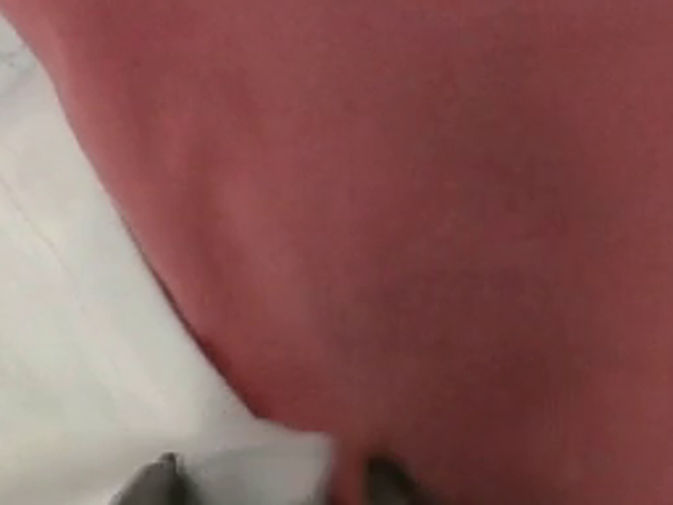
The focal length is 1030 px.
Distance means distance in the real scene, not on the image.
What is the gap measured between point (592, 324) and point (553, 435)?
14mm

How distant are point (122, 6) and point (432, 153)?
0.155 feet

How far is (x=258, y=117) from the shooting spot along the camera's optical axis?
0.457ft

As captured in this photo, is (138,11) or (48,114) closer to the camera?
(138,11)

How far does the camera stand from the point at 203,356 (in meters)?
0.156

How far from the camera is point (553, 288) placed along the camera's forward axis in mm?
124

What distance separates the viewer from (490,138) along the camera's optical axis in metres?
0.126

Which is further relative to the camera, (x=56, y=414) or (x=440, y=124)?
(x=56, y=414)

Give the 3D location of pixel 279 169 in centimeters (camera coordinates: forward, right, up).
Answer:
(14.0, -0.8, 1.1)

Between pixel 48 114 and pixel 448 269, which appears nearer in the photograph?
pixel 448 269

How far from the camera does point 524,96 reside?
12.4 centimetres

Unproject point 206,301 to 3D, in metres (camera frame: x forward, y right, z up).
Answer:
(0.151, -0.019, -0.007)

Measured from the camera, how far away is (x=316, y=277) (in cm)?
14.1

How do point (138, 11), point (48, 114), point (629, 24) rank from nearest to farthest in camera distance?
point (629, 24)
point (138, 11)
point (48, 114)

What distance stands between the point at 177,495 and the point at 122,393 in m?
0.075

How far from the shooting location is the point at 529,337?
0.126 metres

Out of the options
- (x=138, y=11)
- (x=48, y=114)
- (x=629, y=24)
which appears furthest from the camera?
(x=48, y=114)

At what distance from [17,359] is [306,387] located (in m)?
0.090

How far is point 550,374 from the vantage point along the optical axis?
0.125 m

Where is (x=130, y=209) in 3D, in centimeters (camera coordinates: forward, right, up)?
(15.2, -3.1, 0.6)

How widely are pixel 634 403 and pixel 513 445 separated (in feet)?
0.052

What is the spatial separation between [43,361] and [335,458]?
0.287 ft

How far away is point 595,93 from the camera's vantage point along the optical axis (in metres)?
0.121
